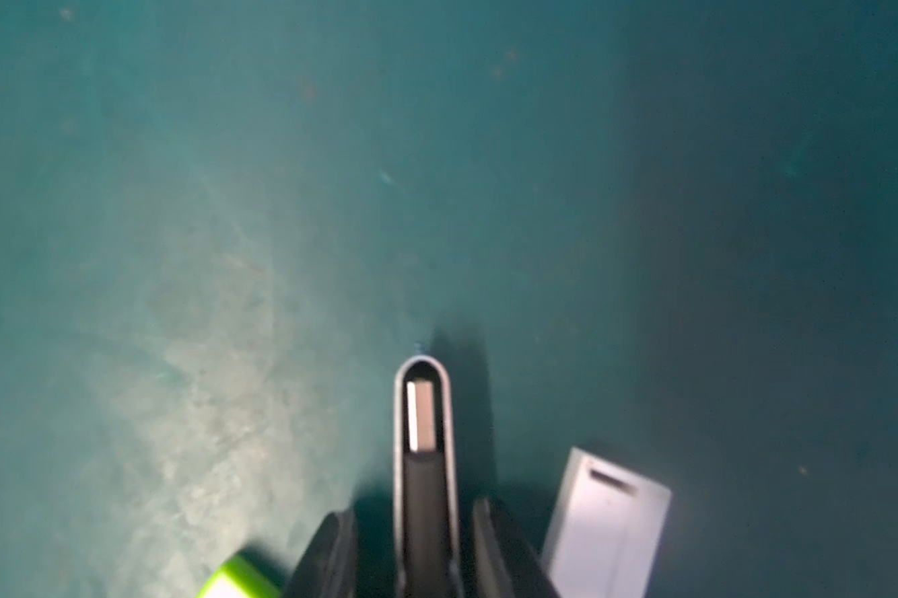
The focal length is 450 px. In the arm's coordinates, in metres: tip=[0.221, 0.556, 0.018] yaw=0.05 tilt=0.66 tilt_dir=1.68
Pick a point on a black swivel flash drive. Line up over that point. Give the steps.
Black swivel flash drive: pixel (422, 498)
Where the gripper would land: (403, 548)
Offset right in the picture: about 0.004 m
Offset up in the picture: about 0.011 m
Picture right, in the arm's axes = (cos(yaw), sin(yaw)) = (cos(0.05), sin(0.05)) = (0.999, 0.050)
Picture up, in the arm's axes = (-sin(yaw), cos(yaw)) = (-0.050, 0.999)
Move = offset right * picture right + offset up * picture up = 0.004 * (0.999, 0.050) + 0.011 * (-0.050, 0.999) = (0.003, 0.011) m
Target = tip + move = (0.221, 0.556) + (0.003, 0.011) = (0.224, 0.567) m
Distance to move = sqrt(0.003^2 + 0.011^2) = 0.011 m
Lined up to begin with (within 0.02 m)? 0.011 < 0.02, so yes
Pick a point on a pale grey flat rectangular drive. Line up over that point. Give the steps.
Pale grey flat rectangular drive: pixel (607, 552)
Where the gripper would land: (403, 548)
Offset right in the picture: about 0.042 m
Offset up in the picture: about 0.000 m
Picture right, in the arm's axes = (cos(yaw), sin(yaw)) = (cos(0.05), sin(0.05)) = (0.999, 0.050)
Picture up, in the arm's axes = (-sin(yaw), cos(yaw)) = (-0.050, 0.999)
Move = offset right * picture right + offset up * picture up = 0.042 * (0.999, 0.050) + 0.000 * (-0.050, 0.999) = (0.042, 0.002) m
Target = tip + move = (0.221, 0.556) + (0.042, 0.002) = (0.263, 0.558) m
Distance to move = sqrt(0.042^2 + 0.002^2) = 0.042 m
Lined up to begin with (within 0.02 m)? 0.042 >= 0.02, so no
